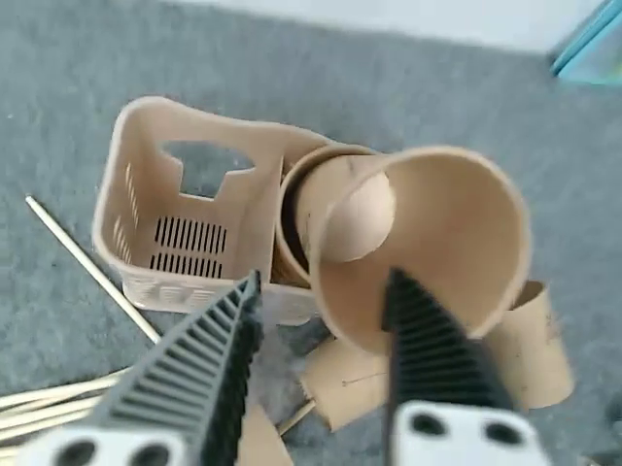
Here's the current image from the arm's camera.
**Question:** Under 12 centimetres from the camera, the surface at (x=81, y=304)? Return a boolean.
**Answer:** false

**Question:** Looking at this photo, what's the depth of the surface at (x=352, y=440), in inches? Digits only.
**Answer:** 12.6

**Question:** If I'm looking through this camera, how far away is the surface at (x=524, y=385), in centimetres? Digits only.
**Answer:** 32.5

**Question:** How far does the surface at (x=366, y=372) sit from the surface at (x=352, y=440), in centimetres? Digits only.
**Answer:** 9.0

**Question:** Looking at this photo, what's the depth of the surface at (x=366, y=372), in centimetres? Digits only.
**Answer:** 26.1

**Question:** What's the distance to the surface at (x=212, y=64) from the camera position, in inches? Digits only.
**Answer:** 12.8

